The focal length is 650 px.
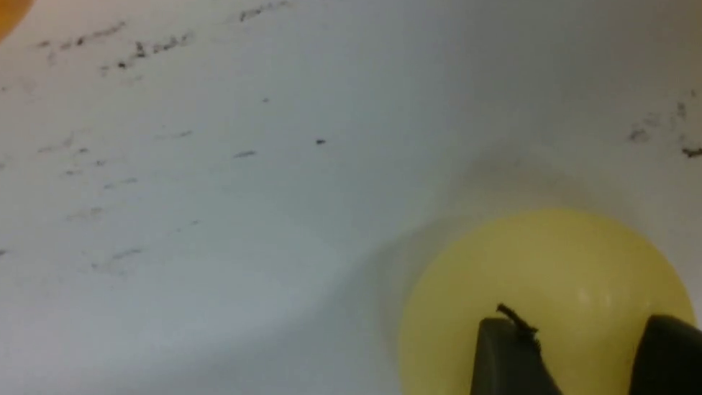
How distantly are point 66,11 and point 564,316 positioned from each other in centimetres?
11.4

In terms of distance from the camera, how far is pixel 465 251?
0.137 m

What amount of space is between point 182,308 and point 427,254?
55 millimetres

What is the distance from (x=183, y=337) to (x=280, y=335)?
0.022 meters

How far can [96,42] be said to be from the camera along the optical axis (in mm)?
131

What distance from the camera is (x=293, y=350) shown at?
14.5cm

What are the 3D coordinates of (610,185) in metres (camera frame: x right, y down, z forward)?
(0.056, -0.002, 0.142)

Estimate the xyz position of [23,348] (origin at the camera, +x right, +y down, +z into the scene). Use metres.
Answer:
(-0.073, 0.034, 0.142)

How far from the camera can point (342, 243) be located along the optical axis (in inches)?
5.56

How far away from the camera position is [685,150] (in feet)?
0.465

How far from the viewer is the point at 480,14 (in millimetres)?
134

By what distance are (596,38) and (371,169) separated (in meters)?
0.053

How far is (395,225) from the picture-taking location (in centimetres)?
14.1

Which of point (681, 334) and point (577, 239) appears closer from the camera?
point (681, 334)

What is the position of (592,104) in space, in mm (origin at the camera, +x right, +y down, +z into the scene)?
(50, -19, 139)

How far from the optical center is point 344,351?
0.146 meters

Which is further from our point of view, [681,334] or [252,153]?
[252,153]

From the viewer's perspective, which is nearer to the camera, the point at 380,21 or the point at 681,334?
the point at 681,334

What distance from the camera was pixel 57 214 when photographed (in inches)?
5.38

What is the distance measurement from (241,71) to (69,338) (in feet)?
0.230
